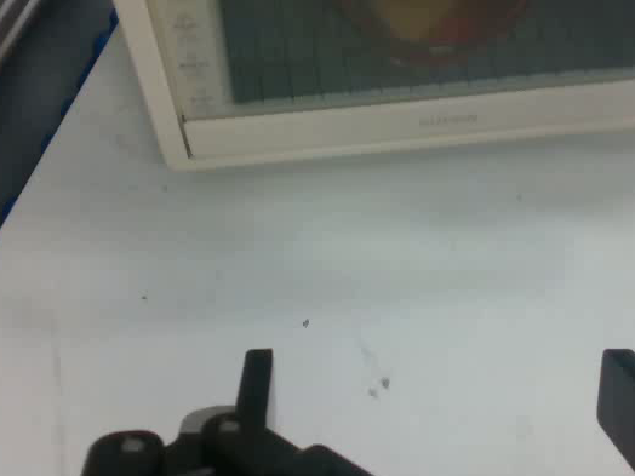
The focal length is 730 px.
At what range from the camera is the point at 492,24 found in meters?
0.487

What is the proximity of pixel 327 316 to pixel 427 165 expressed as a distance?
0.504ft

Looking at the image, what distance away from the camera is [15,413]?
1.615ft

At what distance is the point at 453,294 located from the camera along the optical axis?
20.84 inches

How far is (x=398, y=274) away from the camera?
53.8cm

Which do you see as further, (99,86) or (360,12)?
(99,86)

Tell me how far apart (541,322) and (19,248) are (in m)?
0.385

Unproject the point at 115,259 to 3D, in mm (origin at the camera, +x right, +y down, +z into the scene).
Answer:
(-150, 16, 547)

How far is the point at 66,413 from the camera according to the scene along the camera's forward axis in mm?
492

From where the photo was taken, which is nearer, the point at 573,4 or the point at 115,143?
the point at 573,4

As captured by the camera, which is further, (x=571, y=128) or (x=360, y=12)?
(x=571, y=128)

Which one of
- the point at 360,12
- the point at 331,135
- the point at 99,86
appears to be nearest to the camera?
the point at 360,12

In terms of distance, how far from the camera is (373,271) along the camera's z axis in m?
0.539

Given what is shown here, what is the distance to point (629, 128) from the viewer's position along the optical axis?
602 millimetres

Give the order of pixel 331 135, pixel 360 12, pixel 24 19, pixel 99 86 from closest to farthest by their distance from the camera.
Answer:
pixel 360 12 → pixel 331 135 → pixel 99 86 → pixel 24 19

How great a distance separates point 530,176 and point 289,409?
10.38 inches

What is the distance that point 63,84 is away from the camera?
902 mm

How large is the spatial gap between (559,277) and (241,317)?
0.231 m

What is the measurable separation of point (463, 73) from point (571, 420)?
0.810 feet

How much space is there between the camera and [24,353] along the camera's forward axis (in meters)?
0.512

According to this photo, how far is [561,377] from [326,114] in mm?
243

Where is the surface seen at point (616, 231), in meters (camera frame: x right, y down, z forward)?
(0.223, -0.005, 0.553)

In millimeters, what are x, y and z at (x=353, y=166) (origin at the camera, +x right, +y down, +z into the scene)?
(29, -57, 585)
